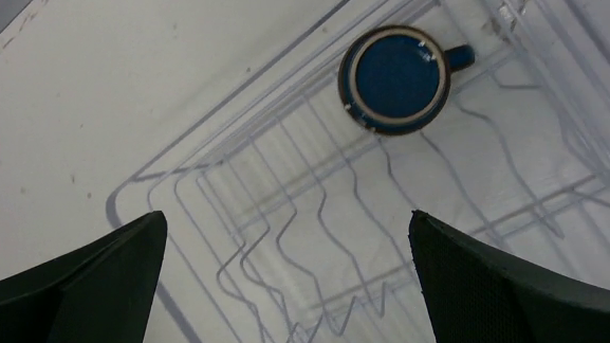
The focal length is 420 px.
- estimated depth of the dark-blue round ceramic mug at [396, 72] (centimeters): 22.6
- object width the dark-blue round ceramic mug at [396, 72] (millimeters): 60
